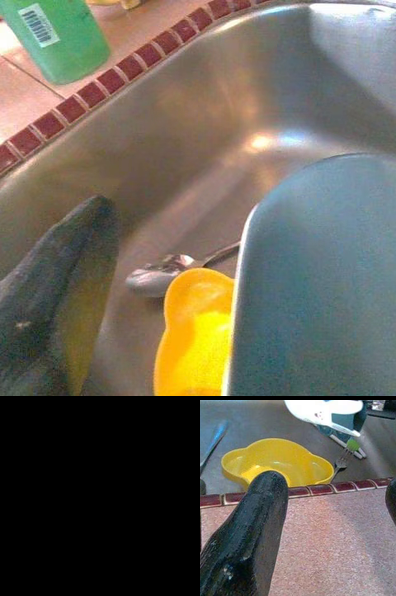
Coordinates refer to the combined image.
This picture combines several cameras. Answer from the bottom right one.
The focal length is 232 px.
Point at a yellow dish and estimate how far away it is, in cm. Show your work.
Position in the image: (277, 461)
Edge pixels: (222, 466), (326, 459)
Size in pixels = √((326 − 222)² + (466 − 459)²) = 104 px
Actual size ≈ 14.1 cm
Distance = focal length × actual size ÷ size in pixels = 232 × 14.1 ÷ 104 = 31.5 cm
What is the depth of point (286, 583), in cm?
12.6
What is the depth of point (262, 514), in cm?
7.1
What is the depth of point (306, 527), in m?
0.151
